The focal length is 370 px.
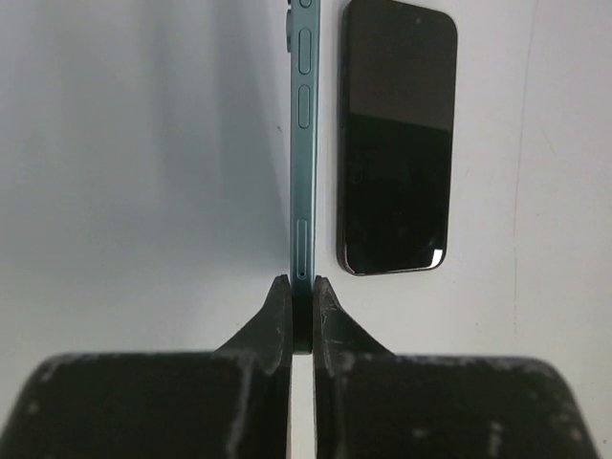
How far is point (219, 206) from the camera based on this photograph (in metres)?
0.180

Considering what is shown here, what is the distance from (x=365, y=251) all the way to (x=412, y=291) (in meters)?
0.046

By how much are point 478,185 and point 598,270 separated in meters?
0.152

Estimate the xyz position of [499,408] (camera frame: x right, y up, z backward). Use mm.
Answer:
(16, -15, -32)

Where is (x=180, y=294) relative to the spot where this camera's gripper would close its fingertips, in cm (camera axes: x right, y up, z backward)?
(-5.9, -1.1, -2.7)

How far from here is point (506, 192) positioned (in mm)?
254

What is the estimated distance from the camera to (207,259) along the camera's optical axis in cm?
18.0

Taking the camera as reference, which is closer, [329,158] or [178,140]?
[178,140]

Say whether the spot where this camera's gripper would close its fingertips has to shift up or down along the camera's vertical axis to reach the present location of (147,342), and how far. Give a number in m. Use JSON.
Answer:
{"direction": "down", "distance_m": 0.034}

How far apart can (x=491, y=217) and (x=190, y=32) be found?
211 millimetres

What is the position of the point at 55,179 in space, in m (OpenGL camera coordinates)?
(-0.105, 0.022, -0.153)

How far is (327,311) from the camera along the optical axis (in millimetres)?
104

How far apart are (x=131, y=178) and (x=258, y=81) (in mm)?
76

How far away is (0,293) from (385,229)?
0.597 ft

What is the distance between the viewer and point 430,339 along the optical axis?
240 mm

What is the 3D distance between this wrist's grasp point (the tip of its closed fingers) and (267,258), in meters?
0.047

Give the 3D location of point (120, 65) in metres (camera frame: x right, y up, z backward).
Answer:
(-0.081, 0.072, -0.159)

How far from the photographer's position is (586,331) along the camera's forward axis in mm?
305

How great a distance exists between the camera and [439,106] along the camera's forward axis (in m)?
0.219

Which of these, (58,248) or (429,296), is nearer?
(58,248)

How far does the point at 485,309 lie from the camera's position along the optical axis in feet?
0.842

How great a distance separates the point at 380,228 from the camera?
0.212m

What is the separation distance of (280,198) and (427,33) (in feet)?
0.418

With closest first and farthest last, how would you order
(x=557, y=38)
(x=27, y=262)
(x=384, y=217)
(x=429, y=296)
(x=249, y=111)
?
1. (x=27, y=262)
2. (x=249, y=111)
3. (x=384, y=217)
4. (x=429, y=296)
5. (x=557, y=38)

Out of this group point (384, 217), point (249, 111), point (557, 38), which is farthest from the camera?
point (557, 38)

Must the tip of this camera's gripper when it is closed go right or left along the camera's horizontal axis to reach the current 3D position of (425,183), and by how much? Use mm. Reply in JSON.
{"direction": "right", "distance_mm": 70}

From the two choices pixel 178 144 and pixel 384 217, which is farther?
pixel 384 217
